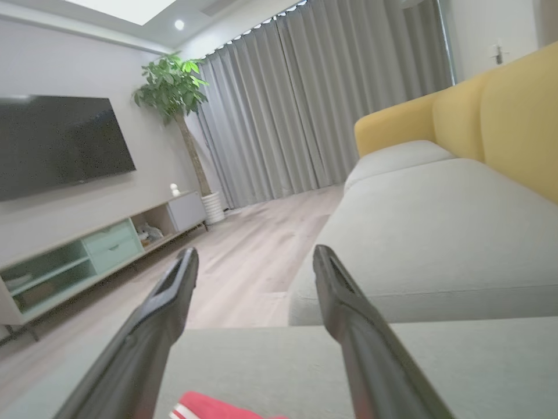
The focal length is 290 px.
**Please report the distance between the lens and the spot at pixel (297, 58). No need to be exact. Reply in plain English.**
Along the camera's viewing axis, the spot at pixel (297, 58) is 11 feet out.

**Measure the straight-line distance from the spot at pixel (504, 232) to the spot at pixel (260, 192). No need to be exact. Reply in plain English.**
The spot at pixel (260, 192) lies at a distance from the spot at pixel (504, 232) of about 12 feet.

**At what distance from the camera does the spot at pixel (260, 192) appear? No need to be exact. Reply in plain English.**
The spot at pixel (260, 192) lies at roughly 13 feet from the camera.

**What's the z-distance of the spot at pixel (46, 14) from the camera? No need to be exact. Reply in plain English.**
The camera sees the spot at pixel (46, 14) at a depth of 7 feet.

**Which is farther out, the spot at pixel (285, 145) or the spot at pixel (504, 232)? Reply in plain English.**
Comparing how far the spot at pixel (285, 145) and the spot at pixel (504, 232) are from the camera, the farther is the spot at pixel (285, 145).

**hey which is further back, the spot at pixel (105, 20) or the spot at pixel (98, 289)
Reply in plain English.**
Comparing the spot at pixel (98, 289) and the spot at pixel (105, 20), the more distant object is the spot at pixel (105, 20).

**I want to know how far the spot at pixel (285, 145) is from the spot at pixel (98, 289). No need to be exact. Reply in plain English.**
The segment joining the spot at pixel (285, 145) and the spot at pixel (98, 289) has a length of 9 feet.

